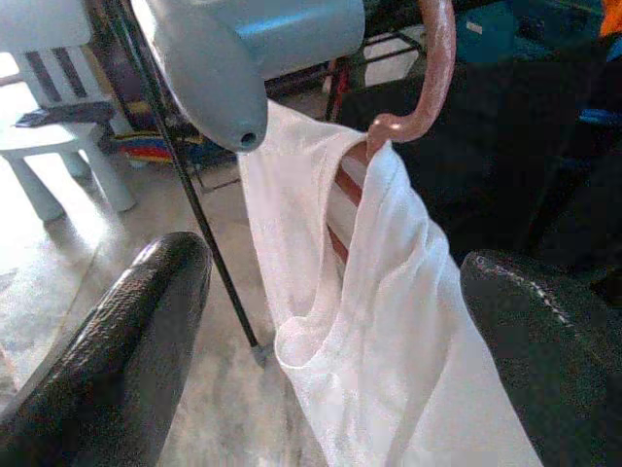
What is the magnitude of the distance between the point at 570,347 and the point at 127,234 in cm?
128.7

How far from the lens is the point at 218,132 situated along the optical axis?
102mm

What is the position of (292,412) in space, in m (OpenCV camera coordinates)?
(-0.048, 0.373, 0.825)

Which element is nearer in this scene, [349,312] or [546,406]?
[546,406]

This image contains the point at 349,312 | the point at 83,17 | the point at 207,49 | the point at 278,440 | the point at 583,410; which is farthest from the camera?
the point at 83,17

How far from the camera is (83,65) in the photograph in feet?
3.824

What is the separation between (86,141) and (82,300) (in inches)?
17.10

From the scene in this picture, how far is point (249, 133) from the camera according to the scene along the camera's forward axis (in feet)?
0.343

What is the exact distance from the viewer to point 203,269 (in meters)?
0.094

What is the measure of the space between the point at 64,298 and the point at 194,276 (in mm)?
1179

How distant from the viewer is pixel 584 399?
63 millimetres

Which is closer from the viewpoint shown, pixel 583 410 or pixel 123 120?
pixel 583 410

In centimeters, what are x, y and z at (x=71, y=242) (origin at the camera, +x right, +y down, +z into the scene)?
(-73.9, 3.0, 119.5)

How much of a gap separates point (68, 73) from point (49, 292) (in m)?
0.645

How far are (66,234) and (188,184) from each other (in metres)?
0.775

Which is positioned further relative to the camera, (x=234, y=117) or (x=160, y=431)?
(x=234, y=117)

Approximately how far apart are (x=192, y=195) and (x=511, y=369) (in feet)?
2.191

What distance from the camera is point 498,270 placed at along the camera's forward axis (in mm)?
84

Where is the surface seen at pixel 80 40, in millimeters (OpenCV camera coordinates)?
(-669, -549, 1121)

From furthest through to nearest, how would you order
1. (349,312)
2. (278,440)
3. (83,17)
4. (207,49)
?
(83,17) → (278,440) → (349,312) → (207,49)

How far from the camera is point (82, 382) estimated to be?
0.056 meters

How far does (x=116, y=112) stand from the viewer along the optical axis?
1239mm

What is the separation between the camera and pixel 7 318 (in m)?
1.029
